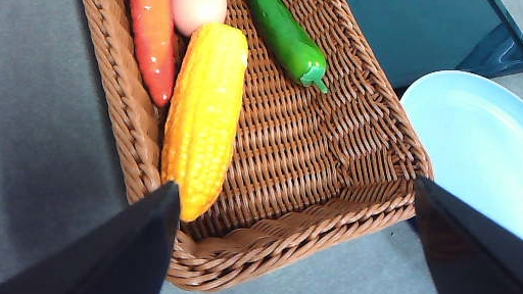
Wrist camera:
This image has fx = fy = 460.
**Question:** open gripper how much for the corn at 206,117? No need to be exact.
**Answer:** Something like 4 centimetres.

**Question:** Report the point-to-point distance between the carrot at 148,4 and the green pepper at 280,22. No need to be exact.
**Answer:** My estimate is 11 centimetres.

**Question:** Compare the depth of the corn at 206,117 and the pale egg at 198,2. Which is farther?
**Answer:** That would be the pale egg.

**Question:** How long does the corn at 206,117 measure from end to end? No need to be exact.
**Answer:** Probably 14 centimetres.

